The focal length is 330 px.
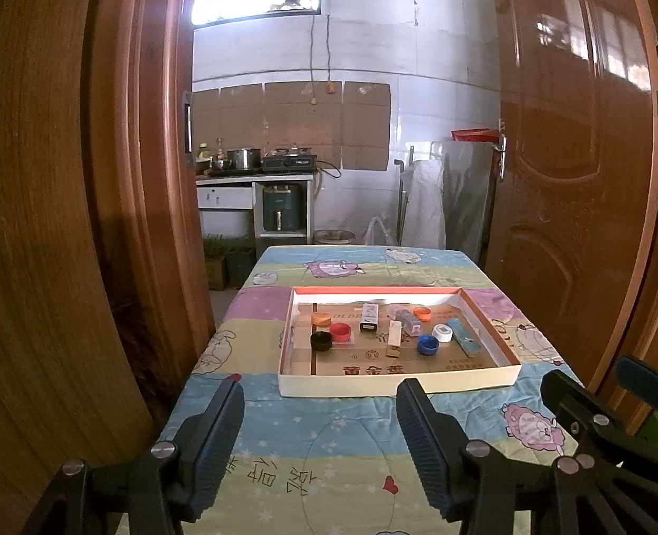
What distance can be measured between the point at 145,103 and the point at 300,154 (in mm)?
1596

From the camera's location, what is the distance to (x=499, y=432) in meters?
0.28

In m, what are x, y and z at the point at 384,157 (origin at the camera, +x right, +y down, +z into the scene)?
(0.397, -0.799, 2.235)

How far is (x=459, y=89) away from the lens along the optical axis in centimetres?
202.7

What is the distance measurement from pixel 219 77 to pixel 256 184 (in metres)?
1.04

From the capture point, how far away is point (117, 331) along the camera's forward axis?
0.829 feet

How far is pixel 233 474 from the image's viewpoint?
24.0 centimetres

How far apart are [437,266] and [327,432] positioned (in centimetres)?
54.1

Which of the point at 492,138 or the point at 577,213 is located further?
the point at 492,138

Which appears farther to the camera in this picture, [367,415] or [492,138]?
[492,138]

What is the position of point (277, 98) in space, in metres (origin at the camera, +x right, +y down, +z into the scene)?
(-0.359, -1.222, 2.095)

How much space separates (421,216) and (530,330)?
1.23 m

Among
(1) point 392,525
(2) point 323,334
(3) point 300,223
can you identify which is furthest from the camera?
(3) point 300,223

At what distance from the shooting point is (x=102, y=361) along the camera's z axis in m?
0.22

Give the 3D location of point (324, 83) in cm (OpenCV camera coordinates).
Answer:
(-2.5, -131.8, 205.3)

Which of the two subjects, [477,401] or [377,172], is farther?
[377,172]

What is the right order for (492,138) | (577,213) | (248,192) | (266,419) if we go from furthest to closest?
(248,192) → (492,138) → (577,213) → (266,419)

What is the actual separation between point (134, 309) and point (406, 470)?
330 millimetres

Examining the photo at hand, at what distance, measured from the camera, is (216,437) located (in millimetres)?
80

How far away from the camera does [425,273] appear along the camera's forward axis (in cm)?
69.9

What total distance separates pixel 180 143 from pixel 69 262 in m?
0.21

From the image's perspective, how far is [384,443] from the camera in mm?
284

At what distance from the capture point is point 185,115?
13.78 inches
